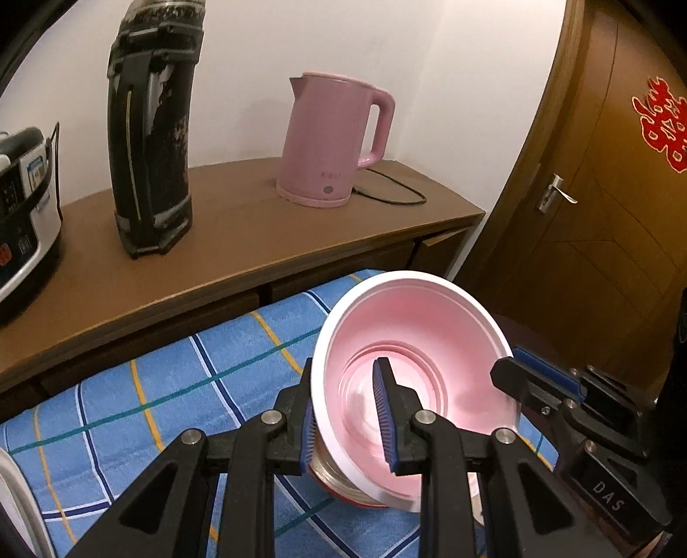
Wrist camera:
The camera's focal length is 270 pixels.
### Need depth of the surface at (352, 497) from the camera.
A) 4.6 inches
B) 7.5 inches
A

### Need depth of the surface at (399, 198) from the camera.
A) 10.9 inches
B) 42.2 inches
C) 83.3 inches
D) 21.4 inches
D

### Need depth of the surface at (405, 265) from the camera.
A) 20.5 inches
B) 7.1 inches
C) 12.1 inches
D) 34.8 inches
A

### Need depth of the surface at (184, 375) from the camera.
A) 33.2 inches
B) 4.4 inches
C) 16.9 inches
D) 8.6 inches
D

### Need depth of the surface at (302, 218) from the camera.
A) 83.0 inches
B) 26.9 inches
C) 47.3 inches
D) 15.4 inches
D

